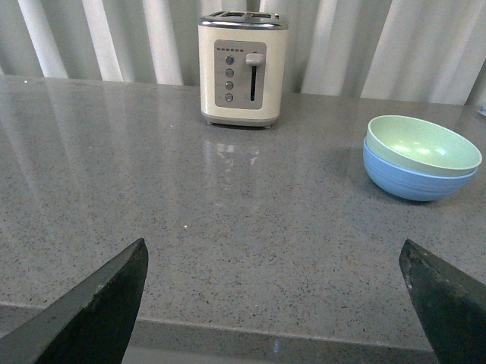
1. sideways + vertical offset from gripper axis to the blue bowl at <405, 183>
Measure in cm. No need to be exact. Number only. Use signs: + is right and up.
19, -11
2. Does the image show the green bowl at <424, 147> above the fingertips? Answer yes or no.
yes
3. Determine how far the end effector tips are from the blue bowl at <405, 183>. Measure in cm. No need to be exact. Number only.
32
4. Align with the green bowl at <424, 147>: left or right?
right
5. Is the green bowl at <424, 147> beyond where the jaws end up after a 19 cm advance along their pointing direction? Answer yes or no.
yes
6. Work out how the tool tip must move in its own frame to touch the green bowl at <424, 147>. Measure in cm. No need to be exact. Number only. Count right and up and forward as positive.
25, -10, 33
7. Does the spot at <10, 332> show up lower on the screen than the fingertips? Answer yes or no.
yes
